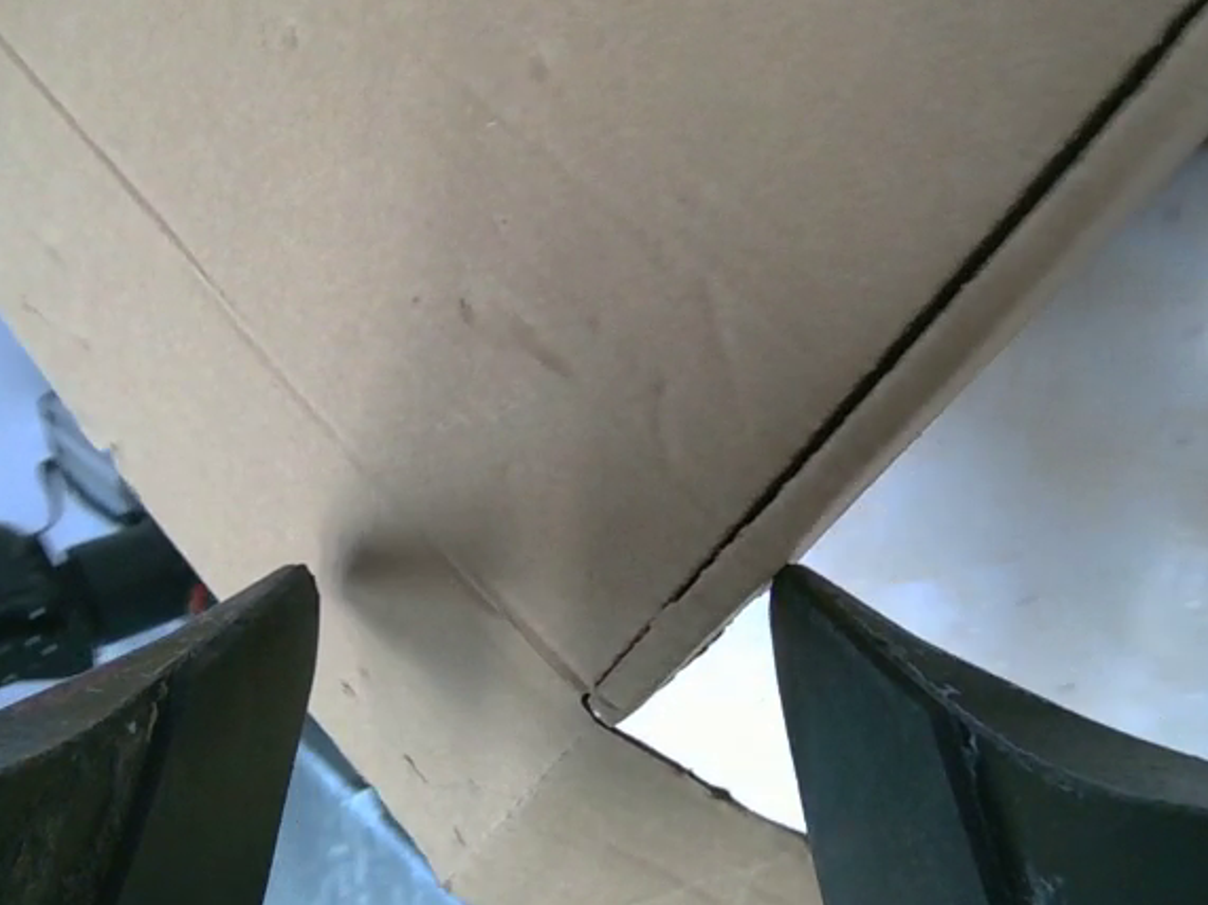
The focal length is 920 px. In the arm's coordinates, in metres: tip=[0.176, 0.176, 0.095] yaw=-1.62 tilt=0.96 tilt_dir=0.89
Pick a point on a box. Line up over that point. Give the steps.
Box: at (508, 248)
Spot straight below the gripper: (543, 580)
Gap right in the picture ≈ 0.002 m
Gap up in the picture ≈ 0.054 m
Picture right, in the arm's axes = (cos(yaw), sin(yaw)) = (cos(-1.62), sin(-1.62)) = (-0.049, -0.999)
Picture up, in the arm's axes = (-sin(yaw), cos(yaw)) = (0.999, -0.049)
Move = gap right × picture right + gap up × picture up = 0.002 × (-0.049, -0.999) + 0.054 × (0.999, -0.049) = (0.054, -0.005) m
Target = tip + move = (0.176, 0.176) + (0.054, -0.005) = (0.230, 0.171) m
Length of the move = √(0.054² + (-0.005)²) = 0.054 m
Lined up before the move (within 0.02 m)? 0.054 ≥ 0.02, so no
